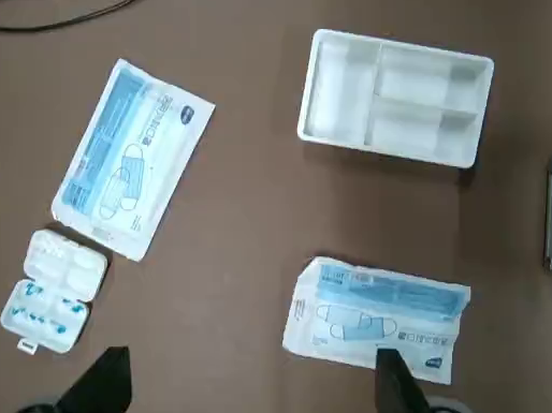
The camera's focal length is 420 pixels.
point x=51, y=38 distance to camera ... 59 cm
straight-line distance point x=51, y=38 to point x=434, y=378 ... 72 cm
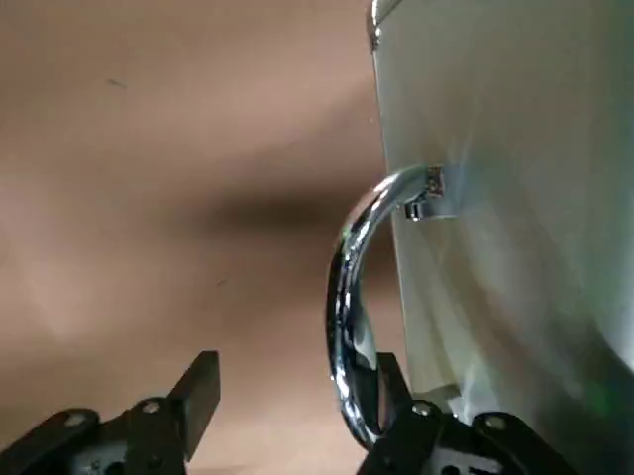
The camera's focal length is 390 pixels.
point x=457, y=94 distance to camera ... 15 cm
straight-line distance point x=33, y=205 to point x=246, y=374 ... 27 cm
